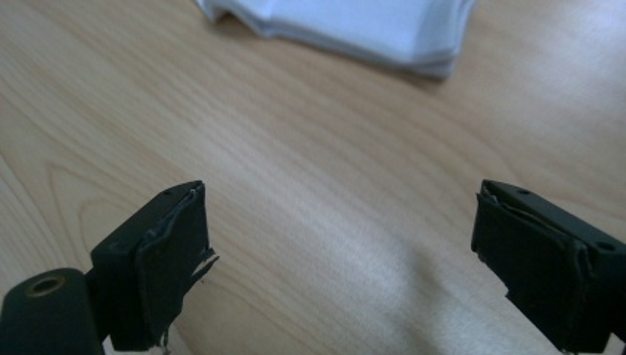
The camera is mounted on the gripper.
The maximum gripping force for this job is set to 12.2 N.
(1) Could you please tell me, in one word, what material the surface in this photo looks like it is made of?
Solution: Wood
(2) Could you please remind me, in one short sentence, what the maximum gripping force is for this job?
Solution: The maximum gripping force is 12.2 N.
(3) distance from the spot @ (355, 25) to pixel (298, 150) in centimetres? Leave out the unit.
Solution: 8
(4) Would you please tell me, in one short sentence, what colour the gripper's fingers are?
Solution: The gripper's fingers are black.
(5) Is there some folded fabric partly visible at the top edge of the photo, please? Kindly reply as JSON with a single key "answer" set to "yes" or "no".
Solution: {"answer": "yes"}
